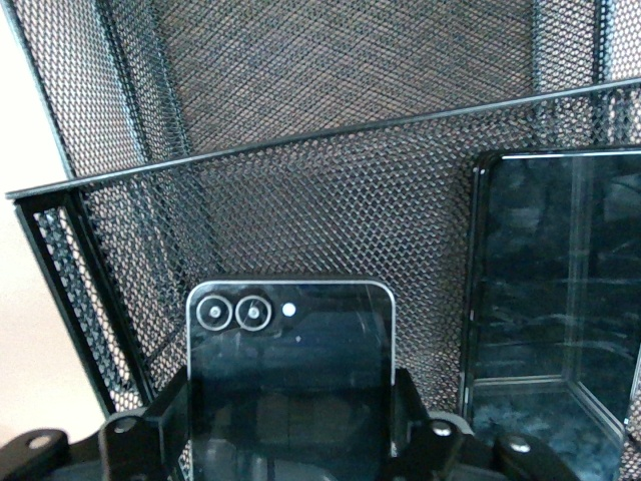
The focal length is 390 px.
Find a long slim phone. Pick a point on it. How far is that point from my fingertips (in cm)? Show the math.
Where the fingertips would meet: at (297, 383), depth ≈ 16.4 cm
Long slim phone: at (290, 365), depth ≈ 14.0 cm
Ahead = object depth − fingertip depth = 14.0 − 16.4 = -2.4 cm
Right of the fingertips ≈ -0.1 cm
Down from the fingertips ≈ -1.5 cm
Distance = √(ahead² + right² + down²) = √((-2.4)² + (-0.1)² + (-1.5)²) = 2.8 cm
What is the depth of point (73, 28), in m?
0.161
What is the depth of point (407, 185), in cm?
27.3
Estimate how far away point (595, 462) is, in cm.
17.1
